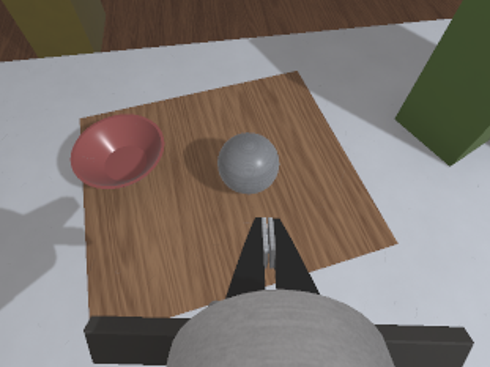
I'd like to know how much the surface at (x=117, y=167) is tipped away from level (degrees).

0

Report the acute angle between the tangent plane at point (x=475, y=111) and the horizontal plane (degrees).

90

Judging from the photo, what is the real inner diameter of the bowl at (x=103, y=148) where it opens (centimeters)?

10

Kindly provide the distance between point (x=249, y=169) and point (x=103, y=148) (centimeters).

19

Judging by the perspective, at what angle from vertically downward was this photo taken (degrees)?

30

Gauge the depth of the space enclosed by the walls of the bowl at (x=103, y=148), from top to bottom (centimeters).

3

